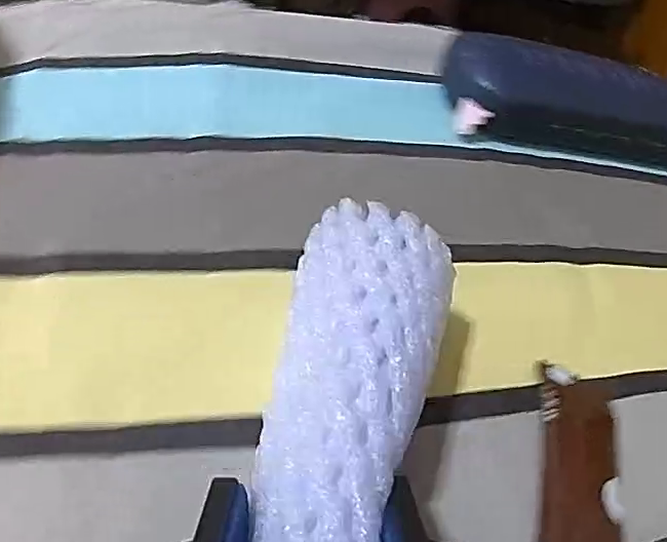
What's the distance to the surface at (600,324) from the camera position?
Looking through the camera, the surface at (600,324) is about 7.2 inches away.
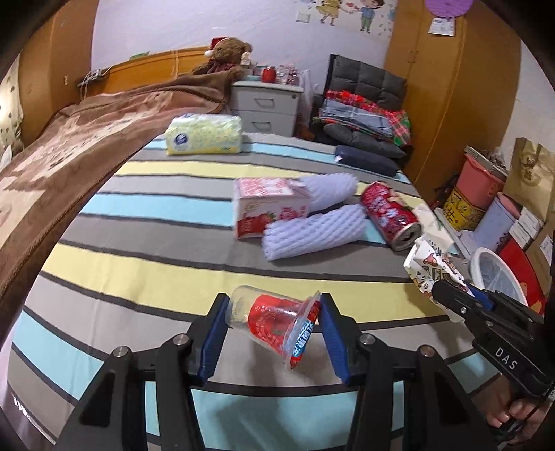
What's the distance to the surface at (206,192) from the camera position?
Looking through the camera, the surface at (206,192) is about 10.1 inches away.
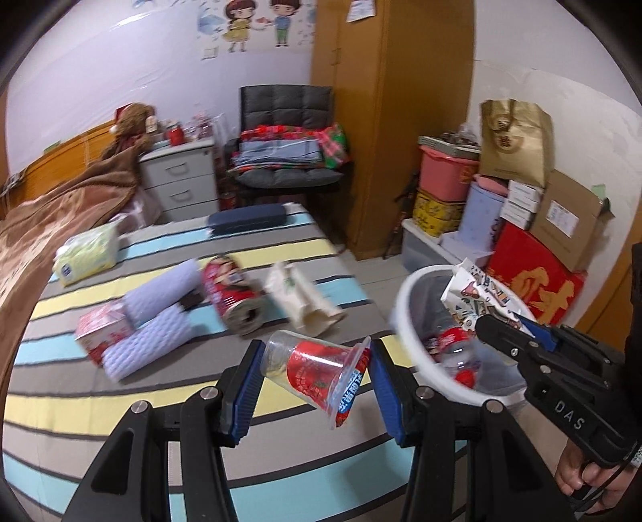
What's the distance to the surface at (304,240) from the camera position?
Looking through the camera, the surface at (304,240) is about 15.4 inches away.
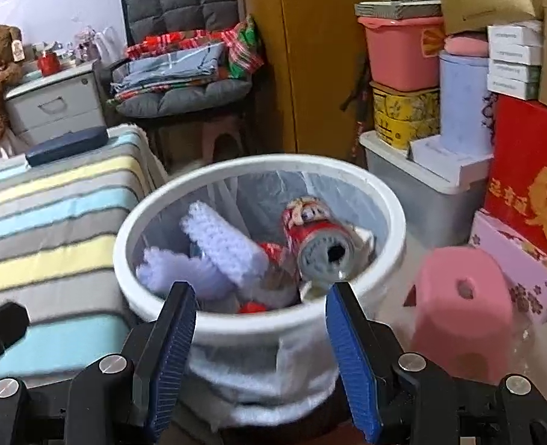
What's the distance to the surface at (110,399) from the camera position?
Looking through the camera, the surface at (110,399) is about 2.6 inches away.
